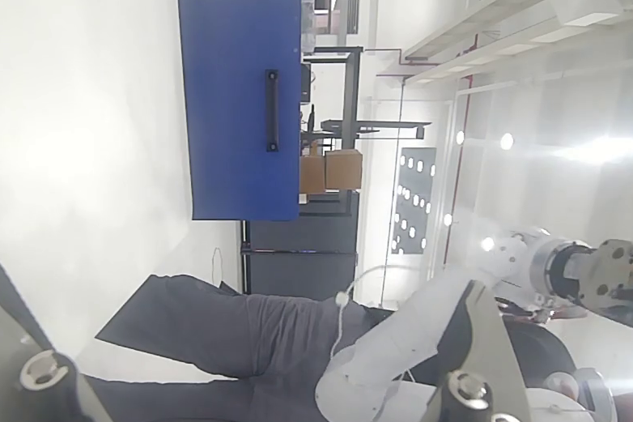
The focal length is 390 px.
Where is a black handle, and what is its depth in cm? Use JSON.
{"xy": [272, 73], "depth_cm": 66.2}
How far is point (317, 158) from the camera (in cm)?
88.0
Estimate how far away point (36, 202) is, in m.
0.271
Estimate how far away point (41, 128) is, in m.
0.276
